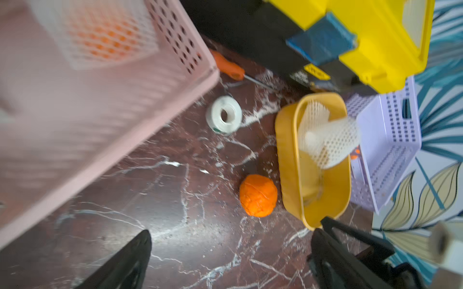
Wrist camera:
Prompt: How wide should I open the fingers to get around the orange at (258, 189)? Report lengths in m. Tell me briefly.
Response: I'd put it at 0.063 meters.

Prompt: Quick one: depth of the pink basket? Report lengths in m. Tell me briefly.
Response: 0.195 meters from the camera.

Prompt: How far is the pink basket at (79, 117) from the orange at (258, 189)? Report lengths in m. Tell me briefly.
Response: roughly 0.257 meters

